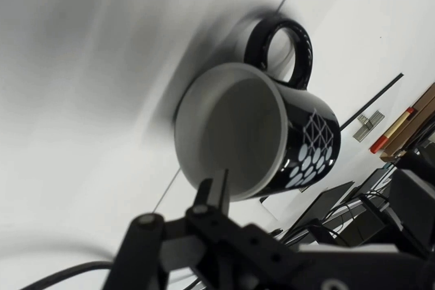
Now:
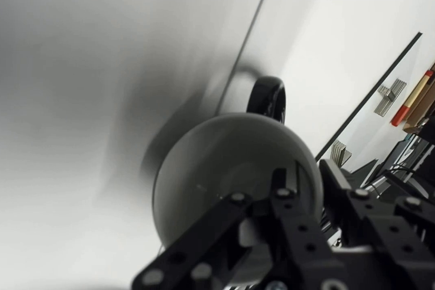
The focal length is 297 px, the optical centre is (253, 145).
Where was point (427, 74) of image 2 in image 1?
[408, 111]
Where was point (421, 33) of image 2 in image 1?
[402, 74]
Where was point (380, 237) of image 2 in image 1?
on the gripper
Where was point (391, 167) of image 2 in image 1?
[368, 191]
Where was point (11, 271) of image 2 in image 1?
[27, 214]
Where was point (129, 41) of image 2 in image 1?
[157, 51]
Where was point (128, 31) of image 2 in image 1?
[158, 44]
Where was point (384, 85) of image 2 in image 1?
[363, 114]
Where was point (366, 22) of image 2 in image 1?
[351, 60]
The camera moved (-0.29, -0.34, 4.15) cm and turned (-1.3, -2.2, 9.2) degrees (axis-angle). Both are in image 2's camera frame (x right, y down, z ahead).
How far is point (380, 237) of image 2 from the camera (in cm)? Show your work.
In image 1: it moves with the camera, so can't triangulate
Estimated depth: about 9.3 cm
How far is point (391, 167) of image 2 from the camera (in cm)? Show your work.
In image 1: (368, 191)
Lens distortion: small
With the camera's turn undone = (368, 191) rotated by (1.3, 2.2, -9.2) degrees = (386, 165)
Shift in x = 386 - 391 = -5 px, too small to triangulate
Estimated depth: about 127.6 cm
